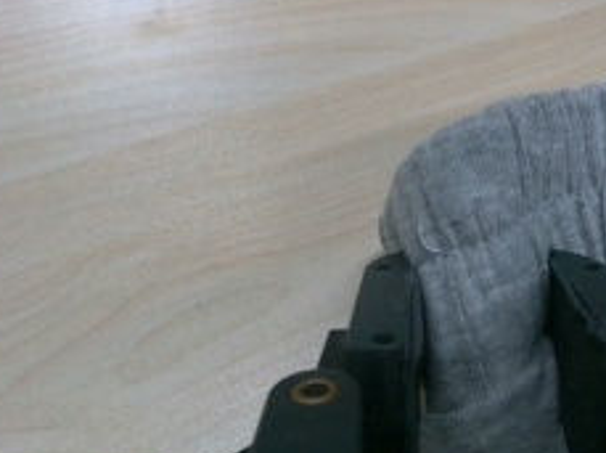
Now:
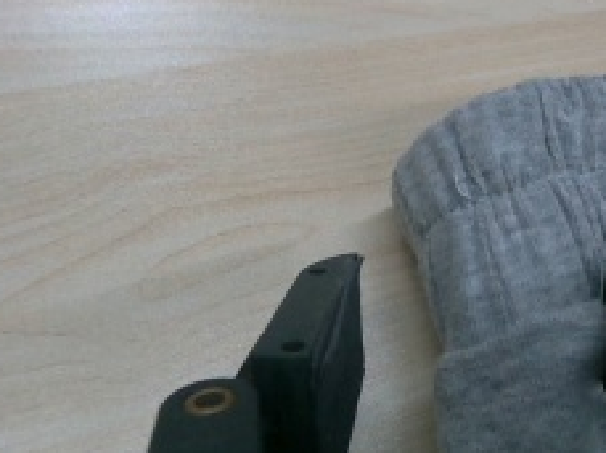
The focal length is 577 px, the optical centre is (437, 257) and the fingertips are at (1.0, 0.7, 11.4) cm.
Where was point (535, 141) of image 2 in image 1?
[511, 184]
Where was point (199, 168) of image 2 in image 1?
[170, 242]
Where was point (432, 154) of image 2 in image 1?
[402, 200]
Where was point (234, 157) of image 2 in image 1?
[203, 226]
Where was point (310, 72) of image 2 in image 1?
[274, 127]
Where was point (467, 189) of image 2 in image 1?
[434, 241]
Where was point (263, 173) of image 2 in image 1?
[233, 238]
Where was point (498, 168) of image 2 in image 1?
[470, 217]
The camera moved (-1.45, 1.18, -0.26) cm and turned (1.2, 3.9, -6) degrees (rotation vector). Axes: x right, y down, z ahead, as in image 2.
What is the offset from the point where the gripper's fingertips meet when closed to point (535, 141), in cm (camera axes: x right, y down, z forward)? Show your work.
Match in image 1: (511, 184)
Lens distortion: small
Without the rotation = (511, 184) rotated by (-1.2, -3.9, 6) degrees = (478, 203)
Shift in y = 203 − 141 = 62 px
Pixels from centre = 203 − 257 = -54 px
Depth = (focal length × move down − pixels from centre × move ahead) / shift = (577 × 1.18 − (-54) × (-0.26)) / 62 = (680.86 − 14.04) / 62 = 666.82 / 62 = 10.8 cm
Right of the camera = (x − centre x) × depth / focal length = (535 − 437) × 10.8 / 577 = 1.8 cm
Down from the camera = (y − centre y) × depth / focal length = (141 − 257) × 10.8 / 577 = -2.2 cm
Offset = (right, down, depth) − fingertips = (1.8, -2.2, 10.8) − (1.0, 0.7, 11.4) = (0.8, -2.9, -0.6) cm
Is that point where the fingertips would close? no
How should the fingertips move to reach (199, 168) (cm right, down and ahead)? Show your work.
Match in image 1: (170, 242)
Lens distortion: small
Without the rotation = (170, 242) rotated by (-1.2, -3.9, 6) degrees = (124, 223)
Shift in x = 124 − 199 = -75 px
Pixels from centre = 124 − 437 = -313 px
Depth = (focal length × move right − pixels from centre × move ahead) / shift = (577 × (-1.45) − (-313) × (-0.26)) / (-75) = (-836.65 − 81.38) / (-75) = -918.03 / (-75) = 12.2 cm
Right of the camera = (x − centre x) × depth / focal length = (199 − 437) × 12.2 / 577 = -5.0 cm
Down from the camera = (y − centre y) × depth / focal length = (168 − 257) × 12.2 / 577 = -1.9 cm
Offset = (right, down, depth) − fingertips = (-5.0, -1.9, 12.2) − (1.0, 0.7, 11.4) = (-6.0, -2.6, 0.8) cm
Is that point where the fingertips would close? no
